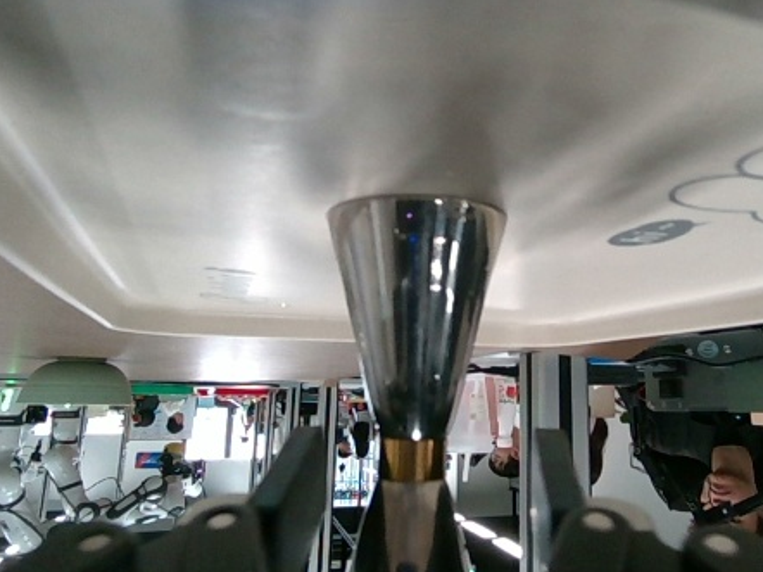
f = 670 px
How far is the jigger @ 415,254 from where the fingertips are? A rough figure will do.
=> around 7 cm
